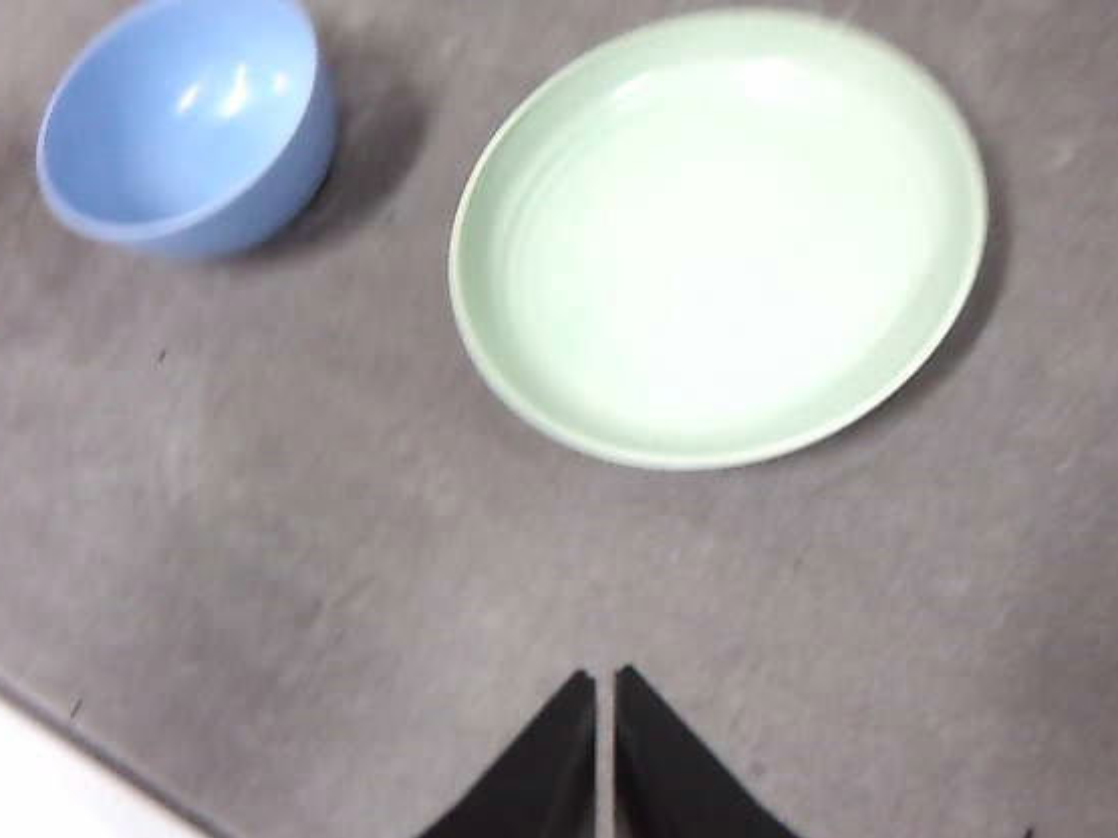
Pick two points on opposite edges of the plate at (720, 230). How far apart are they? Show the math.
Real size ~ 20.0 cm
Edge pixels: (450, 288), (986, 191)
Apparent size = sqrt((986 - 450)**2 + (288 - 191)**2) = 545 px
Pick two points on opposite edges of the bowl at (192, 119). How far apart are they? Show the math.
Real size ~ 13.6 cm
Edge pixels: (39, 128), (337, 128)
Apparent size = 337 - 39 = 298 px
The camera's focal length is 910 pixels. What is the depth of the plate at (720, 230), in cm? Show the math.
Depth = focal length * real size / apparent size = 910 * 20.0 / 545 = 33.4 cm
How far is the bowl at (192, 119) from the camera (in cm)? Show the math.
Depth = focal length * real size / apparent size = 910 * 13.6 / 298 = 41.5 cm
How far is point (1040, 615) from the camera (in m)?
0.293
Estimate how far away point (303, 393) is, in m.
0.388
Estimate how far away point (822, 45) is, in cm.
36.3
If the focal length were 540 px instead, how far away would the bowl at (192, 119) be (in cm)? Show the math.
Depth = focal length * real size / apparent size = 540 * 13.6 / 298 = 24.6 cm
